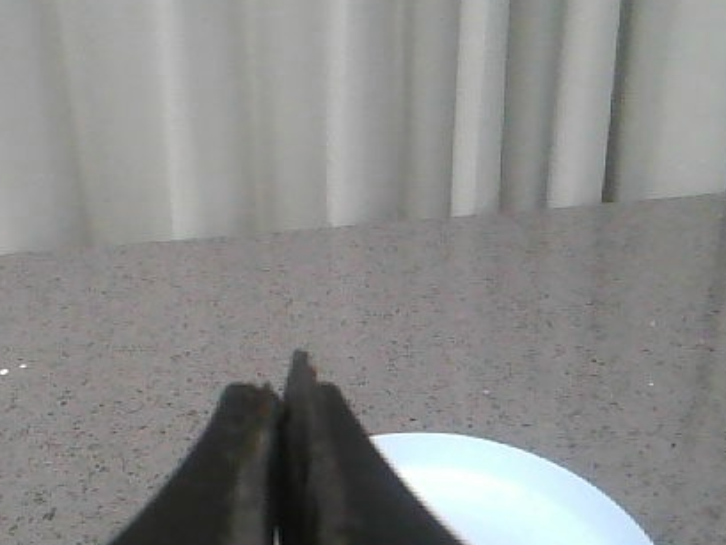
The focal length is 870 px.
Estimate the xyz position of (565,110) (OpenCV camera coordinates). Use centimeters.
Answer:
(16.8, -13.5, 74.3)

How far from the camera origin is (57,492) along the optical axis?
435mm

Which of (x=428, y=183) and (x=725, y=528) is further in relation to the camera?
(x=428, y=183)

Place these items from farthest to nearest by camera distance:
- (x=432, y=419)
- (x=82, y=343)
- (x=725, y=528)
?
(x=82, y=343) > (x=432, y=419) > (x=725, y=528)

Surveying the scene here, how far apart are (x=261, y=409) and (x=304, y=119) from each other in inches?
24.16

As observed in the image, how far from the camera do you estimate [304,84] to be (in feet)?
2.272

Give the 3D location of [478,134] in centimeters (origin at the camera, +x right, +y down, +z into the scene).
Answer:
(9.4, -11.4, 72.2)

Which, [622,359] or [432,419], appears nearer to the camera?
[432,419]

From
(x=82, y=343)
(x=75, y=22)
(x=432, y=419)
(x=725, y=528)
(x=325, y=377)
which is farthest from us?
(x=75, y=22)

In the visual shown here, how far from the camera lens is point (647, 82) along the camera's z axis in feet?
2.509

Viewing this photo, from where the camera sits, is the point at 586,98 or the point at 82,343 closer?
the point at 82,343

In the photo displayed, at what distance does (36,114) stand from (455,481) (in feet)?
1.444

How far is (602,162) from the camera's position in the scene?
0.773 meters

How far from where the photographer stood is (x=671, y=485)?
44.4 cm

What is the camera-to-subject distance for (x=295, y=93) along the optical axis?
697mm

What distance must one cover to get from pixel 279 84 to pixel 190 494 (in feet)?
2.087

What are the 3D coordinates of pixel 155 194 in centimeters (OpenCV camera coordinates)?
(-17.1, -6.4, 70.5)

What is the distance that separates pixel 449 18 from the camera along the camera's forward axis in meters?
0.691

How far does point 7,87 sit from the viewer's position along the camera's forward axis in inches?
25.38

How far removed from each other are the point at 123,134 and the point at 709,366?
0.453 m

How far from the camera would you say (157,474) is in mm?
446

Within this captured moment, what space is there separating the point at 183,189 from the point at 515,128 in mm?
283

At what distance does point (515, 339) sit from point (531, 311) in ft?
0.131
